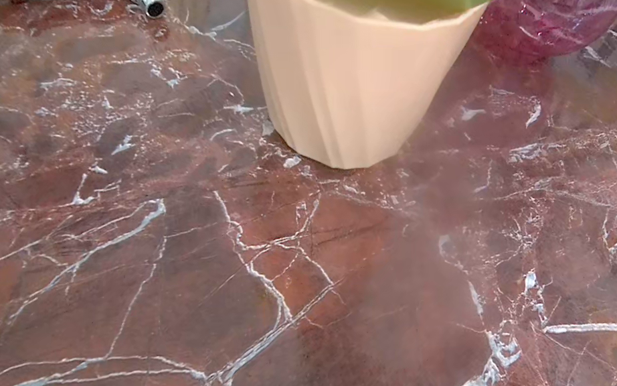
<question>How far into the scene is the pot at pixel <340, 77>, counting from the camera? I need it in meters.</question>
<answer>around 0.239 meters</answer>
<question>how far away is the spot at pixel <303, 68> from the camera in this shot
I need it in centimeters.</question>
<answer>around 24.5 centimeters</answer>
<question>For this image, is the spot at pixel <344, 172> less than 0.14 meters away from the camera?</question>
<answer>no</answer>
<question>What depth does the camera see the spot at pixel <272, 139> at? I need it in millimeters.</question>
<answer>around 328 millimeters</answer>
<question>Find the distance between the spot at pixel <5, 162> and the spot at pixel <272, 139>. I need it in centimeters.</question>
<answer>around 15.7 centimeters</answer>
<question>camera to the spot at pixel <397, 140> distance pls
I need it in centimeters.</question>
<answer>around 30.0 centimeters</answer>
